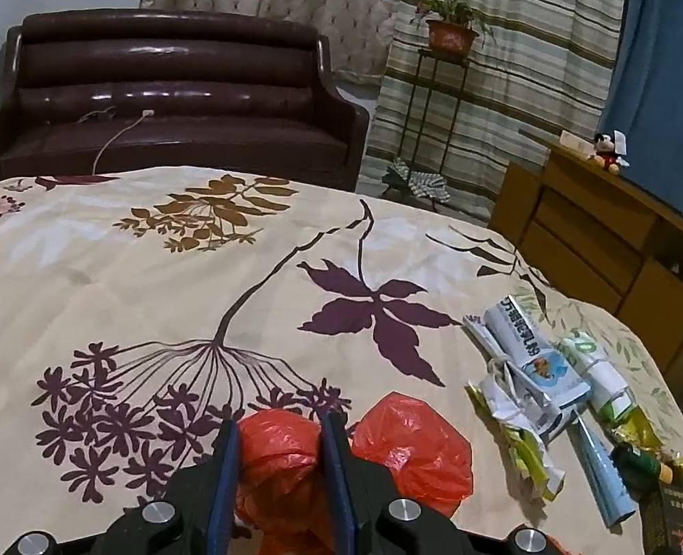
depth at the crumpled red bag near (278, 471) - 0.10 metres
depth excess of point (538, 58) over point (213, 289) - 1.80 metres
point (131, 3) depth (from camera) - 2.00 metres
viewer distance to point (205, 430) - 0.18 metres
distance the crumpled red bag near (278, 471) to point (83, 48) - 2.42 metres
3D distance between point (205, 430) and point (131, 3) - 2.86 metres
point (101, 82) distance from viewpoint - 1.80 metres
